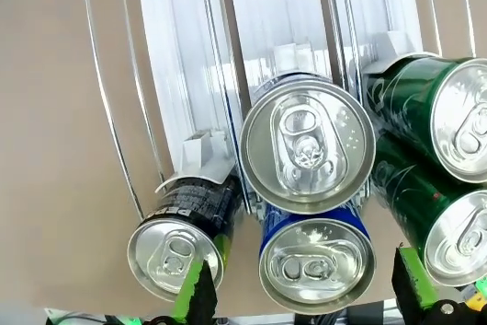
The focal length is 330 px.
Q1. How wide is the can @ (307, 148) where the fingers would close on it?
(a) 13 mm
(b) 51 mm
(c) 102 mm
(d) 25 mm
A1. b

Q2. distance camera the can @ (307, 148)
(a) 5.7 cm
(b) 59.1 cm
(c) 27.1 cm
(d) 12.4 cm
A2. d

